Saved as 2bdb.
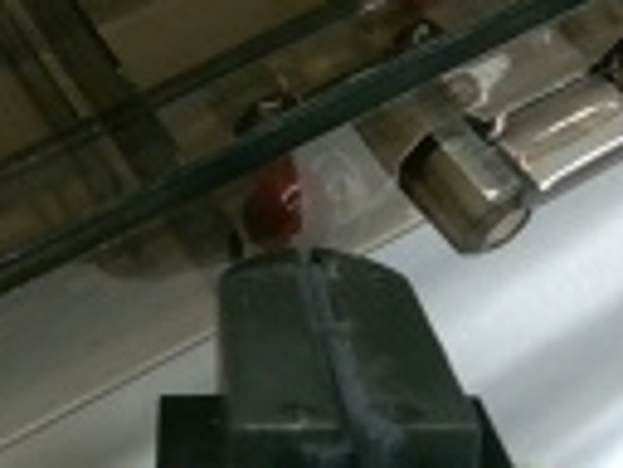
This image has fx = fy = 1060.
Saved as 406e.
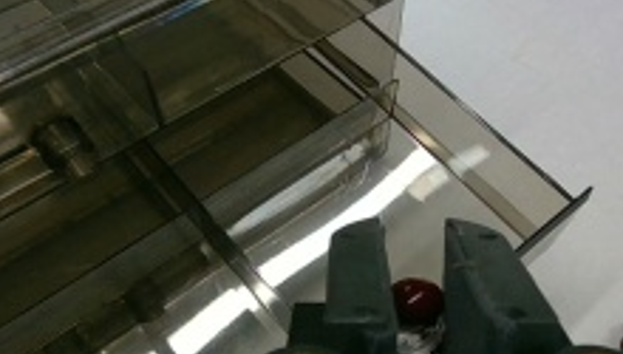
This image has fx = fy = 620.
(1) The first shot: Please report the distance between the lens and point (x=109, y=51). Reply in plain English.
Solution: Estimated at 17.7 cm.
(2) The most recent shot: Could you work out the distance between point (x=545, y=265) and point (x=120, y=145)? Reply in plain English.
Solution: Around 14.5 cm.
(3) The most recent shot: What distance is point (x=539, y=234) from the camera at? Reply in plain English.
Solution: Close to 14.7 cm.
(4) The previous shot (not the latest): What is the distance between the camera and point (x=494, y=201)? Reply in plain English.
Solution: Its depth is about 9.7 cm.
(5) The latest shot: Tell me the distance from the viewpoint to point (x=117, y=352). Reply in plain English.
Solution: It's about 19.2 cm away.
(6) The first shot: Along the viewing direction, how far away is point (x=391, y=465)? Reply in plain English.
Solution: Around 7.5 cm.
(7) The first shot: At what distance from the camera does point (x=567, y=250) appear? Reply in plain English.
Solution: Estimated at 16.3 cm.
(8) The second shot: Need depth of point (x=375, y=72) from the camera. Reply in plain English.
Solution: Estimated at 19.5 cm.
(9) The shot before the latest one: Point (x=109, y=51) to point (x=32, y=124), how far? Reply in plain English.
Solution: Approximately 1.9 cm.
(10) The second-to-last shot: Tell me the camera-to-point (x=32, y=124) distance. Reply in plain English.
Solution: Close to 16.9 cm.
